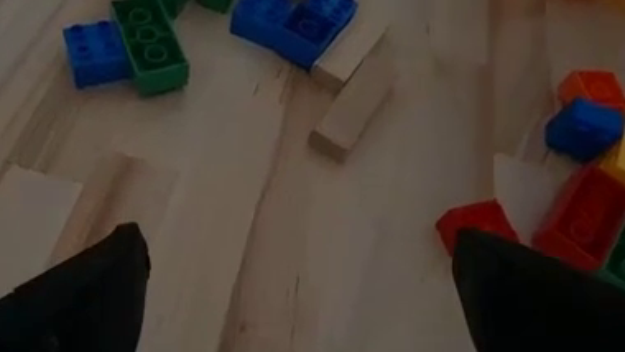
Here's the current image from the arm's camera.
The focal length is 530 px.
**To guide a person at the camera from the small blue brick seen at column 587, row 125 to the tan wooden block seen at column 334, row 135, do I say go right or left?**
left

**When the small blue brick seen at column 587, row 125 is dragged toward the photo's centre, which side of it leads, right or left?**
left

